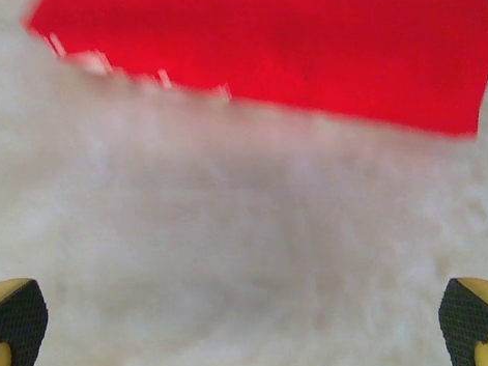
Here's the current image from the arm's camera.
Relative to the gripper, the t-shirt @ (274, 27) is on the right.
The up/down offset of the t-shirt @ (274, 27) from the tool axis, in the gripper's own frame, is 3.2 cm up.
